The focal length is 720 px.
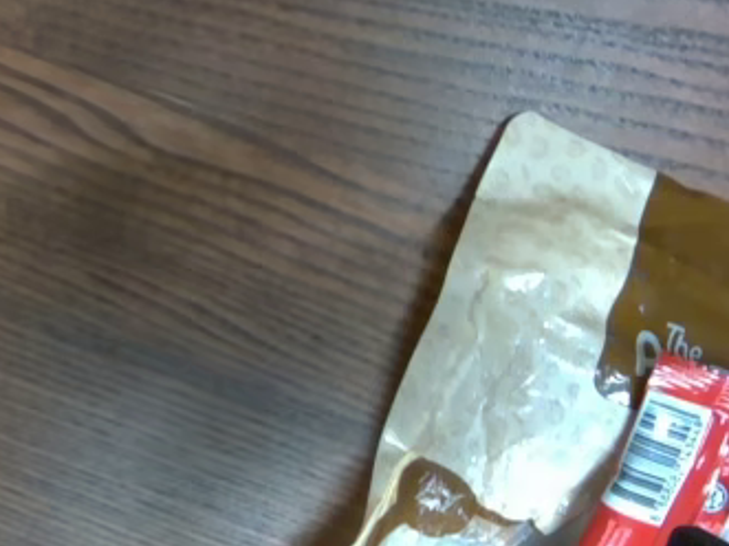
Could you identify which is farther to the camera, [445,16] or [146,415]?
[146,415]

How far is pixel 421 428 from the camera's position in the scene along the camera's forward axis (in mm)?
210

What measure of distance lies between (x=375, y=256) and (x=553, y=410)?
64 mm

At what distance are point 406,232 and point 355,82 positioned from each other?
0.145 ft

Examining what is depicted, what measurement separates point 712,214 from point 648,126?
3.0 cm

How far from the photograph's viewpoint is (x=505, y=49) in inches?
7.94

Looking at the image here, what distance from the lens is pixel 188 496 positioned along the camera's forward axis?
0.227m

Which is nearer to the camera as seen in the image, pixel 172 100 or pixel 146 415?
pixel 172 100

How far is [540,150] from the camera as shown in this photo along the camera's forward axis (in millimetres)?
206

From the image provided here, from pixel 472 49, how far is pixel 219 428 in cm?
13.4

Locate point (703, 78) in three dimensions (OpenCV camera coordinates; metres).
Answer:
(0.088, -0.051, 0.206)

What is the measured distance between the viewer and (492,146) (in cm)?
20.7

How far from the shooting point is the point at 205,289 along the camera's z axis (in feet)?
0.695

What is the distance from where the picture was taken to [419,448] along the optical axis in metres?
0.210

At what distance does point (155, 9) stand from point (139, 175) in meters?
0.045

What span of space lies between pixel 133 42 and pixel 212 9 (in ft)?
0.079

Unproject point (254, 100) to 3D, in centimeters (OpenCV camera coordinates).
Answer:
(-3.1, -4.8, 20.1)

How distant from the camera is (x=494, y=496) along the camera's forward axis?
0.205 meters

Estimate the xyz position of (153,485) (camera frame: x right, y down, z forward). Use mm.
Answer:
(-70, 70, 226)

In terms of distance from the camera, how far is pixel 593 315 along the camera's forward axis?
200 mm
